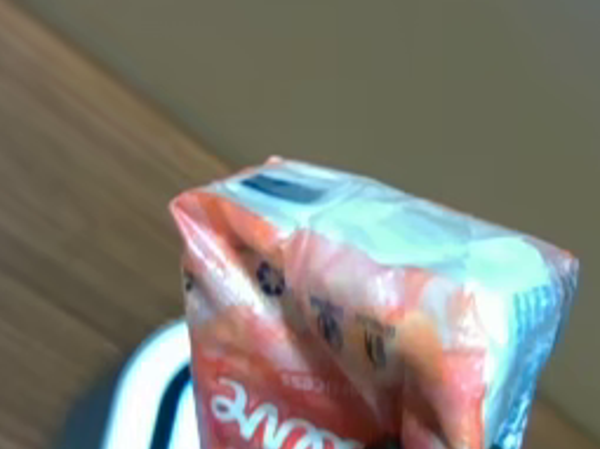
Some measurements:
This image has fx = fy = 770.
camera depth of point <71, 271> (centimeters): 28.1
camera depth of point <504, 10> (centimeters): 24.1
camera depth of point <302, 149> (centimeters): 32.0
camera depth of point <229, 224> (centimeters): 9.8
